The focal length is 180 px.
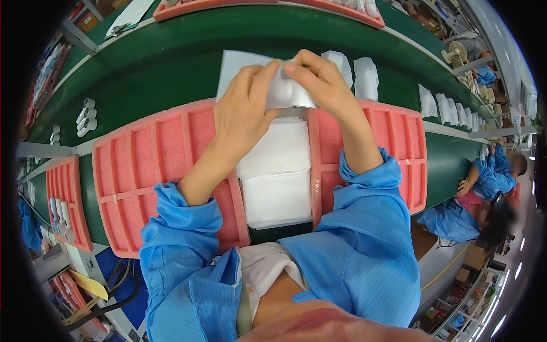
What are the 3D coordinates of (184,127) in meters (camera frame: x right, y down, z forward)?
(-0.202, -0.089, 0.311)

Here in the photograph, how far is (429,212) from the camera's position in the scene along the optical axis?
75.2cm

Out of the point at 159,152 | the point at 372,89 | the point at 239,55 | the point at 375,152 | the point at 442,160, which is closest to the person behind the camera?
the point at 239,55

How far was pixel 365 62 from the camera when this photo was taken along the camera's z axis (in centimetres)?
39.1

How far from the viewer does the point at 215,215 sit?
0.994 feet

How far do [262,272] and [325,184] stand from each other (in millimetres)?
250

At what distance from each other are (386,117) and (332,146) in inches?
8.22

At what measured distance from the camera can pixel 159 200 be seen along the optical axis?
0.801 feet

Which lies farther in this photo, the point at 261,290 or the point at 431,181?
the point at 431,181

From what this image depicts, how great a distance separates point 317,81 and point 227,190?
26.9cm

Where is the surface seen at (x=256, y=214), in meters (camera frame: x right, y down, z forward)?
(-0.057, 0.091, 0.363)

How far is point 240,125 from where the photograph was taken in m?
0.211

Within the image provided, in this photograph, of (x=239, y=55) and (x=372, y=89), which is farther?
(x=372, y=89)

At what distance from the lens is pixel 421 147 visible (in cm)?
45.1

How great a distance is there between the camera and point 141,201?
0.300 metres

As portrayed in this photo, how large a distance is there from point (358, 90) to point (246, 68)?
1.169 feet

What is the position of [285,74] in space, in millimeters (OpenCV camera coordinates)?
(4, -117, 189)

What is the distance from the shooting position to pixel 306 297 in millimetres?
162

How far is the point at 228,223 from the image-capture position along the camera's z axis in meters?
0.351

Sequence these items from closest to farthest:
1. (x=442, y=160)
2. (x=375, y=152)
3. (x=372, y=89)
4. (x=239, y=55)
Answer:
(x=239, y=55) → (x=375, y=152) → (x=372, y=89) → (x=442, y=160)

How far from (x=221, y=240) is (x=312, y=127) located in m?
0.318

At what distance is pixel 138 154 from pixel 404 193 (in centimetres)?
74.8
